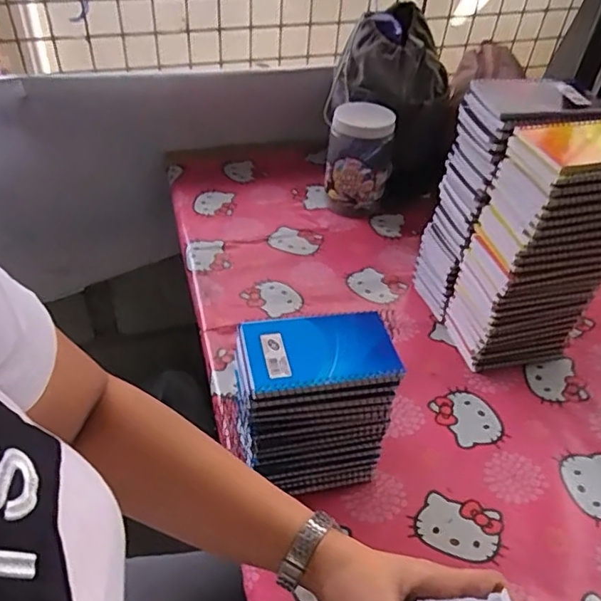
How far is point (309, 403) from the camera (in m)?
0.515
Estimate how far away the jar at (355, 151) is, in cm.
92.0
